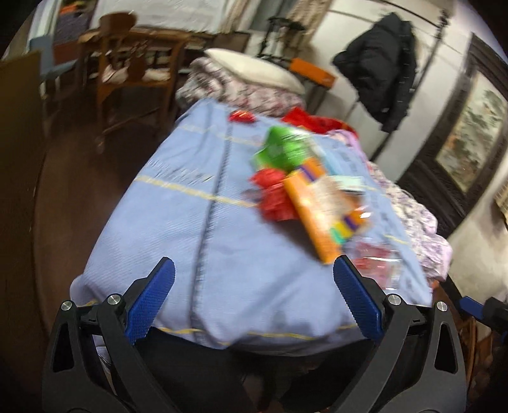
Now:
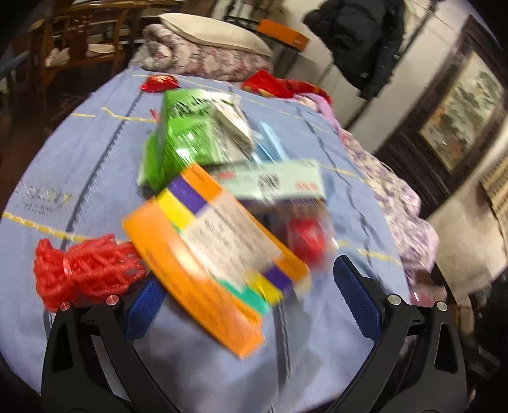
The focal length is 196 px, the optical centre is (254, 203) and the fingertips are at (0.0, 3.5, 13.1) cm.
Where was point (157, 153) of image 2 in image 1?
[273, 161]
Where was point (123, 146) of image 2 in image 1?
[236, 155]
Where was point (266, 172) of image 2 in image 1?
[332, 177]
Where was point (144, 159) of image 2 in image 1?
[260, 164]
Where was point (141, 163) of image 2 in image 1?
[257, 166]
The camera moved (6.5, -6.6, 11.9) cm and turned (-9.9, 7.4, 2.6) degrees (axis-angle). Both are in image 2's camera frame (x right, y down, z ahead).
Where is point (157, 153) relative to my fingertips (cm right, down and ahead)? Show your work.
Same point in image 1: (273, 161)
Lens distortion: too large to triangulate
Estimated depth: about 13.6 cm
Right of the camera: about -7.6 cm
Down from the camera: about -3.9 cm
Offset = (right, down, depth) - fingertips = (-7.6, -3.9, 13.6) - (0.0, 3.5, 13.1) = (-7.6, -7.4, 0.5) cm
Between the fingers? no
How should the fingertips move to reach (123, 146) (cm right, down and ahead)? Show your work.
Same point in image 1: (236, 155)
Lens distortion: too large to triangulate
Estimated depth: about 16.2 cm
Right of the camera: about -13.5 cm
Down from the camera: about -5.9 cm
Offset = (right, down, depth) - fingertips = (-13.5, -5.9, 16.2) - (0.0, 3.5, 13.1) = (-13.5, -9.4, 3.1) cm
Between the fingers? no
